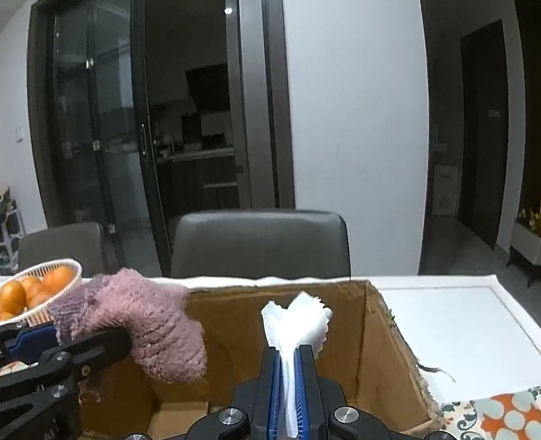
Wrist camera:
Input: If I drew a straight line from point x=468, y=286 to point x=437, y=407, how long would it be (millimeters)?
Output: 456 mm.
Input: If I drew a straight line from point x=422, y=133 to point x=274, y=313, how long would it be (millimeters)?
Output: 1279 mm.
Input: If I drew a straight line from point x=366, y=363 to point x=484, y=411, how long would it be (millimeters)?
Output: 168 mm.
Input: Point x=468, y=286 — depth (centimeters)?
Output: 46.9 cm.
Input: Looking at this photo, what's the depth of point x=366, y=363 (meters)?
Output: 0.234 m.
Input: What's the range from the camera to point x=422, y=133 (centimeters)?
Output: 117.1 cm.
